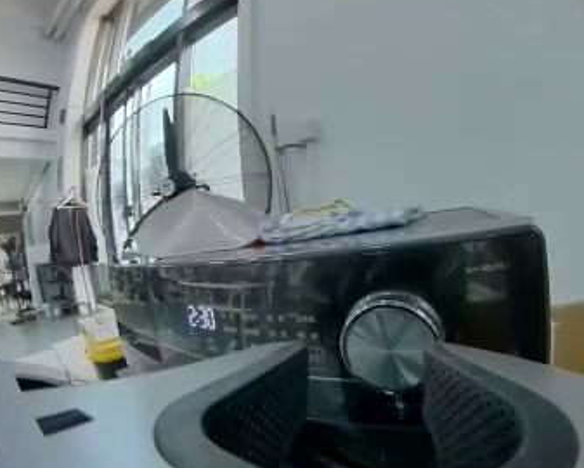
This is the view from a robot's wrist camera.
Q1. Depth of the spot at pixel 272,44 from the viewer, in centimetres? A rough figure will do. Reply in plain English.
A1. The spot at pixel 272,44 appears at a camera distance of 104 centimetres.

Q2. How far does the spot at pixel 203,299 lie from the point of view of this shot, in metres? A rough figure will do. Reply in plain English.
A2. The depth of the spot at pixel 203,299 is 0.25 metres.

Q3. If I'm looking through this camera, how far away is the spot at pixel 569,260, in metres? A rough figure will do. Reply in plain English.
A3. The distance between the lens and the spot at pixel 569,260 is 0.53 metres.

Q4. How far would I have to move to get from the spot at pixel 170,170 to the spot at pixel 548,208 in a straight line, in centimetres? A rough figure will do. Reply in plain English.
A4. The 3D distance between the spot at pixel 170,170 and the spot at pixel 548,208 comes to 132 centimetres.

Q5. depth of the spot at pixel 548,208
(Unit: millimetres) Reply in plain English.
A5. The spot at pixel 548,208 lies at roughly 557 millimetres from the camera.

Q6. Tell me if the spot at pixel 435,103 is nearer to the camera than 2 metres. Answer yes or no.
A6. yes

